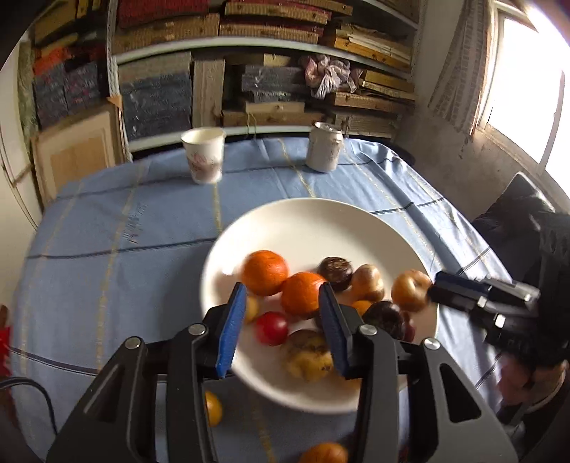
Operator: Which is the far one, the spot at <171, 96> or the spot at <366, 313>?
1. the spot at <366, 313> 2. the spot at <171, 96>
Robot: 2. the spot at <171, 96>
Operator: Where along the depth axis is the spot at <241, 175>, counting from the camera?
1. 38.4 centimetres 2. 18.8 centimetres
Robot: 1. 38.4 centimetres
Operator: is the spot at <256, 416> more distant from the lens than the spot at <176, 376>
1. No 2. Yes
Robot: 2. Yes
